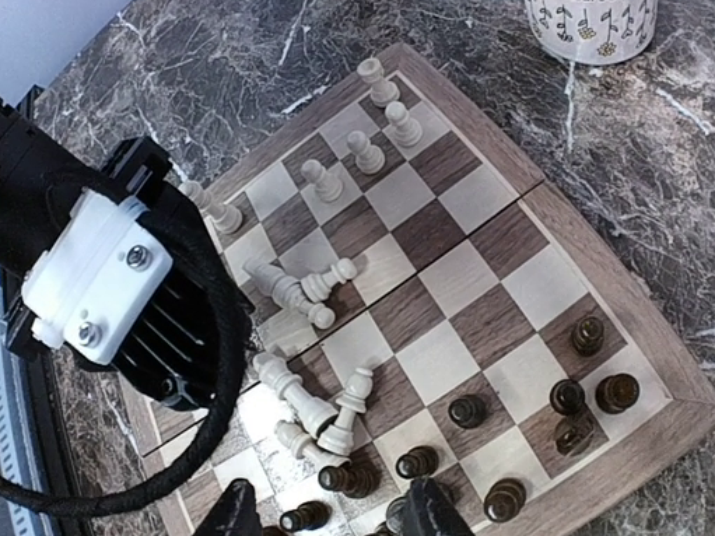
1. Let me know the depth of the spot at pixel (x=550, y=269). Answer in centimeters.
Approx. 21.2 cm.
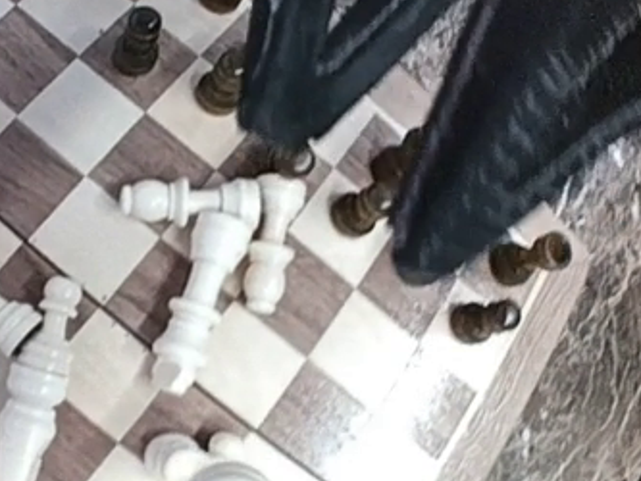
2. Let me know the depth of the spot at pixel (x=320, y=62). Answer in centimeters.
Approx. 11.1 cm.
